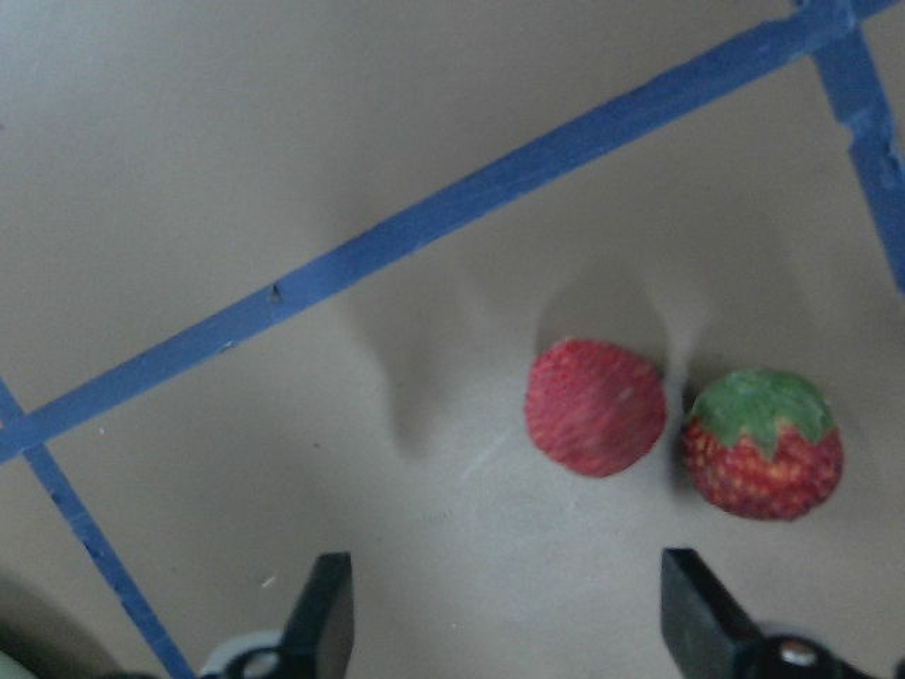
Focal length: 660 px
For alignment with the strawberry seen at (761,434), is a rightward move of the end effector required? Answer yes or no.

yes

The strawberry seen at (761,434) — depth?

around 129 millimeters

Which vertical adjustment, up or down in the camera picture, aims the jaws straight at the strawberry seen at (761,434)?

up

